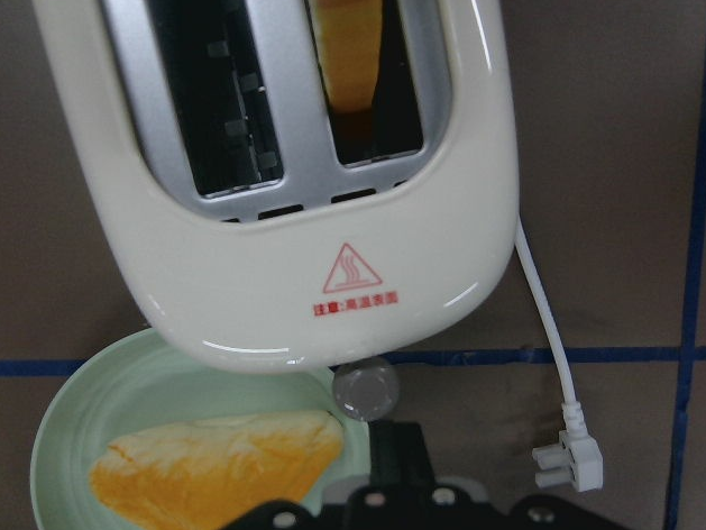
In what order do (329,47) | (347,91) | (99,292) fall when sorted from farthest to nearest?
(99,292) → (347,91) → (329,47)

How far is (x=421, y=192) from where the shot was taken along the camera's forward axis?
5.85 inches

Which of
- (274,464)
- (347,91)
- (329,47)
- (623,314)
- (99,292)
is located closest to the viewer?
(329,47)

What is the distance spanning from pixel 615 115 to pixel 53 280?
1.120ft

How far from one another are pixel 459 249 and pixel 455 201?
14 millimetres

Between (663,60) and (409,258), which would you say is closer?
(409,258)

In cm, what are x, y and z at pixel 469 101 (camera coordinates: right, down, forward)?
(3.3, -4.6, 14.6)

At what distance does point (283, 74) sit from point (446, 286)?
76 millimetres

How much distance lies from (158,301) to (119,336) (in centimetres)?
17.9

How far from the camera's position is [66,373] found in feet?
1.006

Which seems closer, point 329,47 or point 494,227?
point 329,47

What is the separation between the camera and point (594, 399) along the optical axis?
0.331 meters

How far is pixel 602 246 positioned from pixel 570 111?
0.273 feet

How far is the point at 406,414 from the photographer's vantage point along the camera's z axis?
324mm

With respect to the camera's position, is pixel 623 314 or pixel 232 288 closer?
pixel 232 288

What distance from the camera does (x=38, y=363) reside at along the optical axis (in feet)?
1.000

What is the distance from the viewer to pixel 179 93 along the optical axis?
0.154 m

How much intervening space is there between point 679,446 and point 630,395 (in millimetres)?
51

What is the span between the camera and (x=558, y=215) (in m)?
0.313

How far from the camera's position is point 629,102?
30.7cm

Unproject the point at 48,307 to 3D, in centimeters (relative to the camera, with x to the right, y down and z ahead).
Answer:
(-17.5, 2.4, 30.1)

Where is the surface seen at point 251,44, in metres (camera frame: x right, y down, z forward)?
(-0.029, -0.063, 0.150)

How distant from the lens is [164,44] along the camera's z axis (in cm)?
15.1
